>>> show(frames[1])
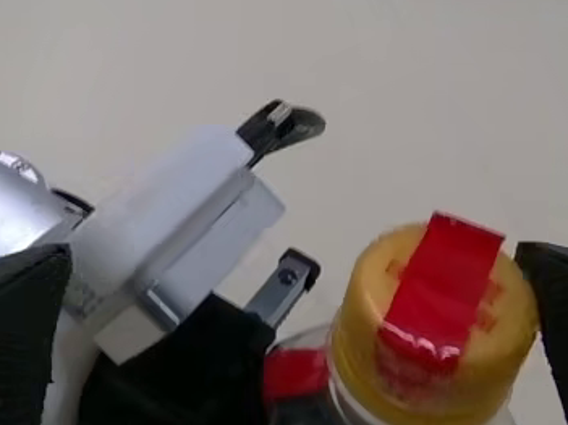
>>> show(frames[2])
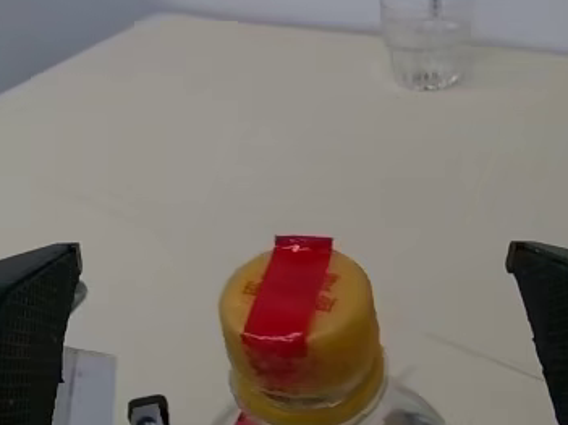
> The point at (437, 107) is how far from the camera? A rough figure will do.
It's 22 inches away.
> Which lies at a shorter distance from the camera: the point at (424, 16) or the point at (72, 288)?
It looks like the point at (72, 288) is nearer.
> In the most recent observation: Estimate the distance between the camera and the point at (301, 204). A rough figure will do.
Roughly 18 inches from the viewpoint.
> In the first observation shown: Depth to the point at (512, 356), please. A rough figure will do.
The camera is 4 inches from the point at (512, 356).
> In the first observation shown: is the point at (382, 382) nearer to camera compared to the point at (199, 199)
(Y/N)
Y
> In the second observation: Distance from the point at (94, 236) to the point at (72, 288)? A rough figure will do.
It's about 15 inches.
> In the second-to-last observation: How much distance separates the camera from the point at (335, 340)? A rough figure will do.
The point at (335, 340) sits about 4 inches away.
